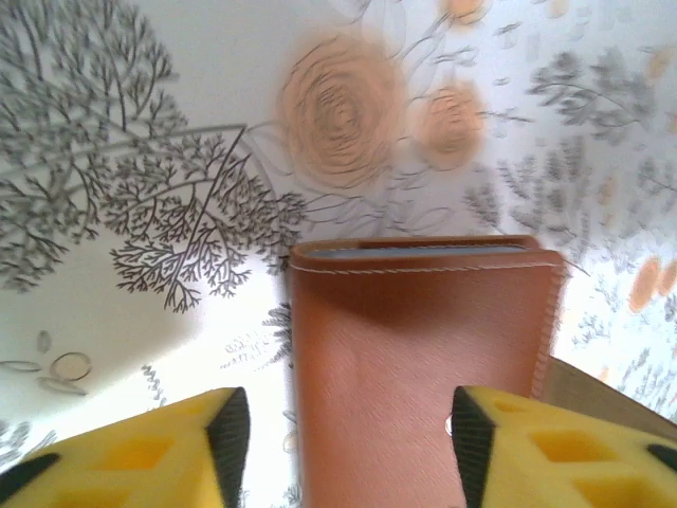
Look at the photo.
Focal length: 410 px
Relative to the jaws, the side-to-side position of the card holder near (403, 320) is 1.4 cm right.
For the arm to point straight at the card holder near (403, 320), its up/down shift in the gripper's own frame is 0.9 cm up.
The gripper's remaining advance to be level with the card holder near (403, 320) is 2.0 cm.
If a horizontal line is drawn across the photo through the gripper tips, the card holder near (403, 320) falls above it.
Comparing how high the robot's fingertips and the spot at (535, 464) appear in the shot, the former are higher.
